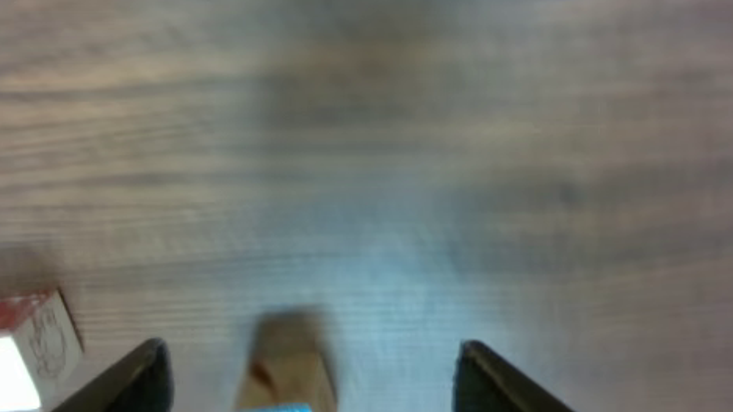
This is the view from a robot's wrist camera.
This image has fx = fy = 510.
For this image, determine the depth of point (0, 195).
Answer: The depth is 0.168 m.
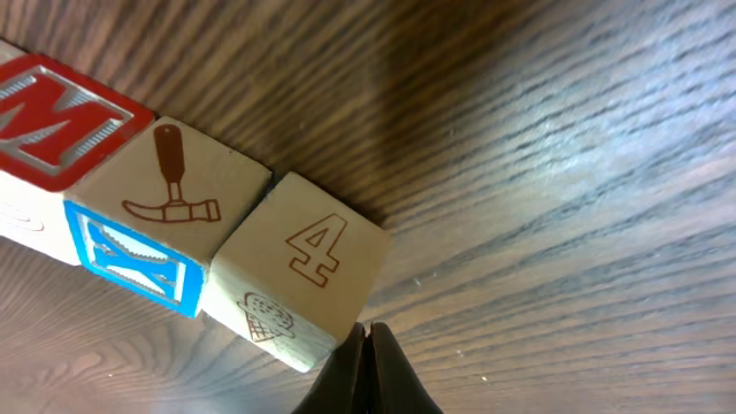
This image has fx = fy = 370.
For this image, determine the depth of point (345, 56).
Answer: The depth is 0.070 m.
